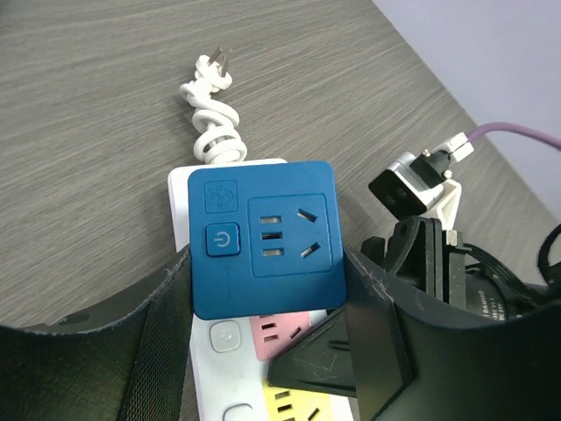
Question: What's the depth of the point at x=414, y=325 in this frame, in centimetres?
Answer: 7.2

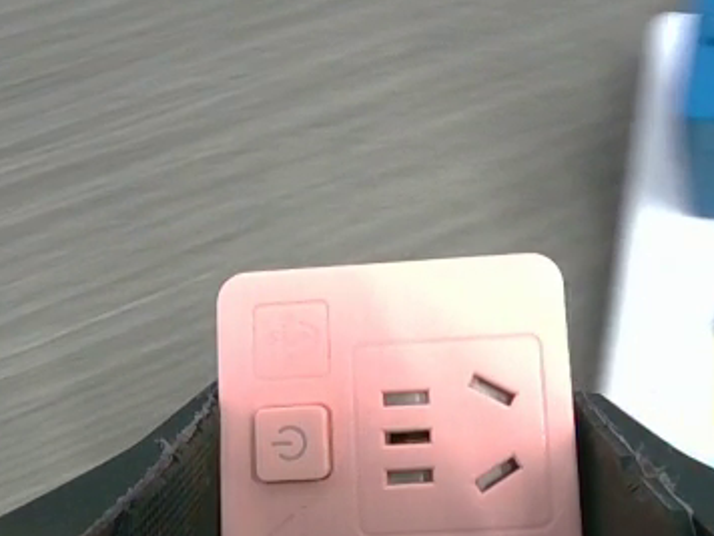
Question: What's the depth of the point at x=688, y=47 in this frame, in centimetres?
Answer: 22.0

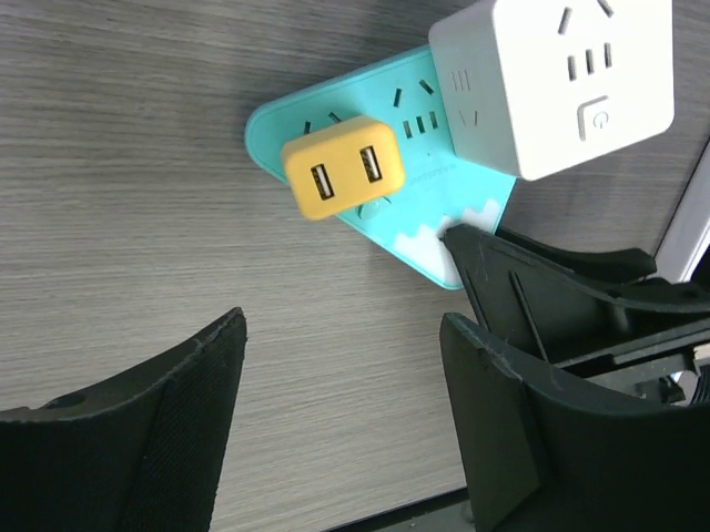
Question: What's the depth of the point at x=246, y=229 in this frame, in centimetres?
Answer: 22.8

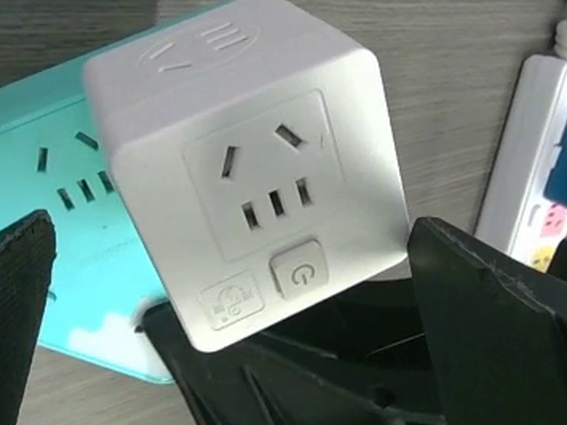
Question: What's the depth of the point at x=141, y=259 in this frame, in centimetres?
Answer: 19.8

